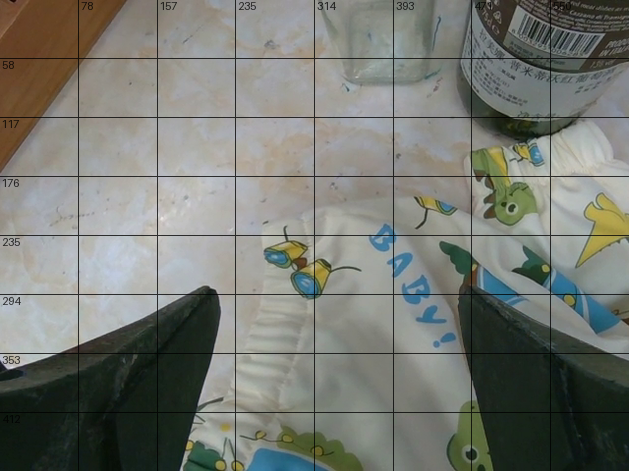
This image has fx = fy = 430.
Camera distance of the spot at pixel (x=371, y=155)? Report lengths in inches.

~9.8 inches

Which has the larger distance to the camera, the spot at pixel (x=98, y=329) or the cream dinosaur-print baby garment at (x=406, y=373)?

the spot at pixel (x=98, y=329)

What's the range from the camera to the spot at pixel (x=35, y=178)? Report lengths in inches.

~11.7 inches

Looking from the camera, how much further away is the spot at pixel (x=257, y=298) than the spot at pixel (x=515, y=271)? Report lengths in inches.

~2.4 inches

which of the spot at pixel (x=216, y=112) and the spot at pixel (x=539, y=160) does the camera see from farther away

the spot at pixel (x=216, y=112)

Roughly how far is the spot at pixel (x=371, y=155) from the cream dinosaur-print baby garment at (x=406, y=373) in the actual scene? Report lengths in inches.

~5.0 inches

